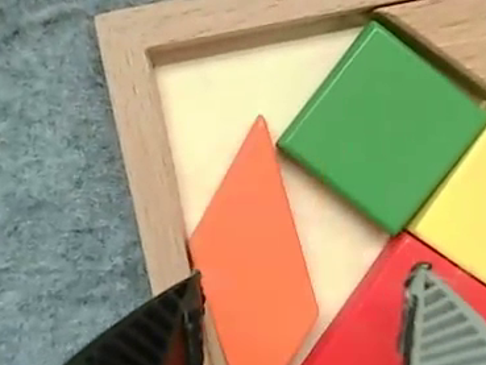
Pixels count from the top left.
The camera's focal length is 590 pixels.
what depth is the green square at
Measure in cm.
13.6

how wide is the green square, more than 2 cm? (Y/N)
Y.

